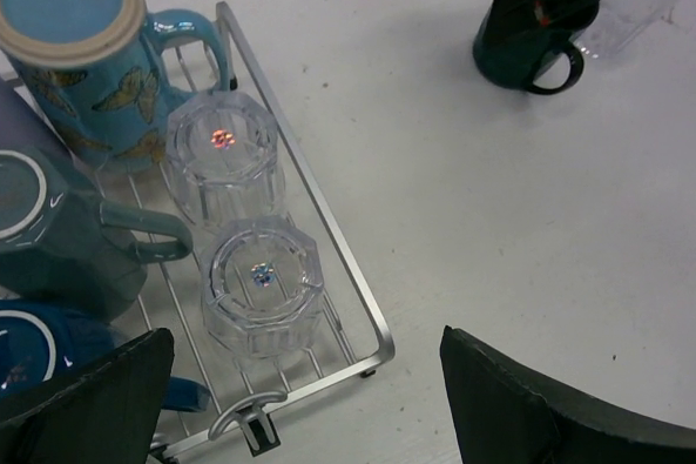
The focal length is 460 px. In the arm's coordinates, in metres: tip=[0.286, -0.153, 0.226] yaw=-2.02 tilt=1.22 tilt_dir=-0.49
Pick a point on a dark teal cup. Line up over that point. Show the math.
Dark teal cup: at (525, 34)
Where the gripper would land: (286, 409)
Offset right in the image: about 0.206 m
Offset up in the image: about 0.329 m
Image right, in the arm's axes = (cos(yaw), sin(yaw)) = (cos(-2.02), sin(-2.02)) = (-0.434, -0.901)
Image up, in the arm's axes = (-sin(yaw), cos(yaw)) = (0.901, -0.434)
Move = offset right * image right + offset up * image up = 0.206 * (-0.434, -0.901) + 0.329 * (0.901, -0.434) = (0.207, -0.328) m
Goal = tip + move = (0.286, -0.153) + (0.207, -0.328) = (0.493, -0.481) m
Length of the move = sqrt(0.207^2 + (-0.328)^2) = 0.388 m
Lined up already (within 0.02 m)? 0.388 >= 0.02, so no
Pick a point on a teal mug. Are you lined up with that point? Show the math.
Teal mug: at (32, 228)
Where the gripper would land: (286, 409)
Offset right in the image: about -0.123 m
Offset up in the image: about 0.071 m
Image right, in the arm's axes = (cos(yaw), sin(yaw)) = (cos(-2.02), sin(-2.02)) = (-0.434, -0.901)
Image up, in the arm's axes = (-sin(yaw), cos(yaw)) = (0.901, -0.434)
Move = offset right * image right + offset up * image up = -0.123 * (-0.434, -0.901) + 0.071 * (0.901, -0.434) = (0.117, 0.080) m
Goal = tip + move = (0.286, -0.153) + (0.117, 0.080) = (0.403, -0.073) m
Length of the move = sqrt(0.117^2 + 0.080^2) = 0.142 m
Lined up (within 0.02 m)? 0.142 >= 0.02, so no
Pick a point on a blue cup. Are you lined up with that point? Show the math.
Blue cup: at (8, 345)
Where the gripper would land: (286, 409)
Offset right in the image: about -0.121 m
Offset up in the image: about 0.015 m
Image right, in the arm's axes = (cos(yaw), sin(yaw)) = (cos(-2.02), sin(-2.02)) = (-0.434, -0.901)
Image up, in the arm's axes = (-sin(yaw), cos(yaw)) = (0.901, -0.434)
Move = offset right * image right + offset up * image up = -0.121 * (-0.434, -0.901) + 0.015 * (0.901, -0.434) = (0.066, 0.103) m
Goal = tip + move = (0.286, -0.153) + (0.066, 0.103) = (0.352, -0.050) m
Length of the move = sqrt(0.066^2 + 0.103^2) = 0.122 m
Lined up (within 0.02 m)? 0.122 >= 0.02, so no
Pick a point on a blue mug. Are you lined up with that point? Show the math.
Blue mug: at (87, 58)
Where the gripper would land: (286, 409)
Offset right in the image: about -0.114 m
Offset up in the image: about 0.170 m
Image right, in the arm's axes = (cos(yaw), sin(yaw)) = (cos(-2.02), sin(-2.02)) = (-0.434, -0.901)
Image up, in the arm's axes = (-sin(yaw), cos(yaw)) = (0.901, -0.434)
Move = offset right * image right + offset up * image up = -0.114 * (-0.434, -0.901) + 0.170 * (0.901, -0.434) = (0.203, 0.029) m
Goal = tip + move = (0.286, -0.153) + (0.203, 0.029) = (0.489, -0.124) m
Length of the move = sqrt(0.203^2 + 0.029^2) = 0.205 m
Lined up (within 0.02 m)? 0.205 >= 0.02, so no
